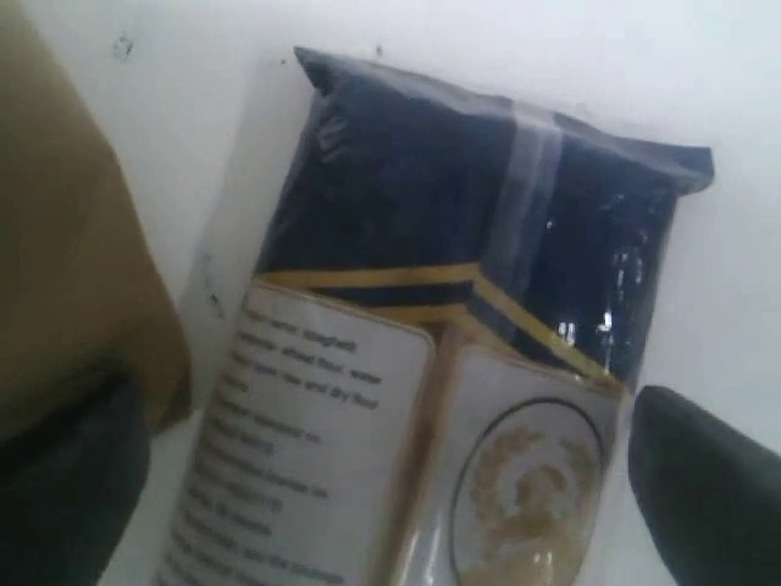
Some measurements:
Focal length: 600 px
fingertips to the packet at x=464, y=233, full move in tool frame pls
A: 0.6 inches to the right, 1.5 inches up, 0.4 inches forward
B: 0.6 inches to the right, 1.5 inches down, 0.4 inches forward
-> A
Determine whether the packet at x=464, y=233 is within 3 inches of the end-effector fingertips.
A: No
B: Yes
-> B
